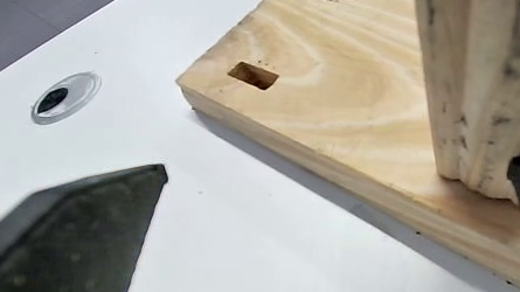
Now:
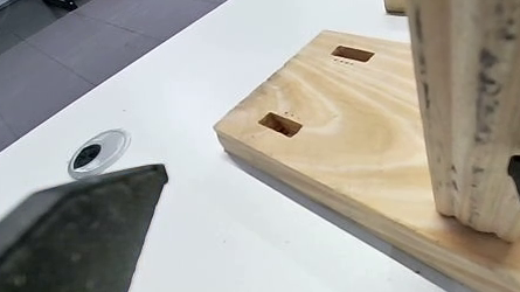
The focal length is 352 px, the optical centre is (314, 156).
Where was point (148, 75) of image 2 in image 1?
[119, 21]
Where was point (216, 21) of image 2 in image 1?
out of view
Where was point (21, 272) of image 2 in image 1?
on the gripper
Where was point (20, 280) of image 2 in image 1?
on the gripper
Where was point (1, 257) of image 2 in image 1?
on the gripper
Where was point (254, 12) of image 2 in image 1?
out of view
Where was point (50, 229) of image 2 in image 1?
on the gripper
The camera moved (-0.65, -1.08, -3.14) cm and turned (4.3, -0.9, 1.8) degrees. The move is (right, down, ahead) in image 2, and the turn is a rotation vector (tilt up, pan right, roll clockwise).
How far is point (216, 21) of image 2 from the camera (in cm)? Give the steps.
Same point in image 1: out of view, so can't triangulate
Estimated depth ≈ 45.1 cm
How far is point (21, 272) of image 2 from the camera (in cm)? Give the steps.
Same point in image 1: it moves with the camera, so can't triangulate
Estimated depth ≈ 5.2 cm
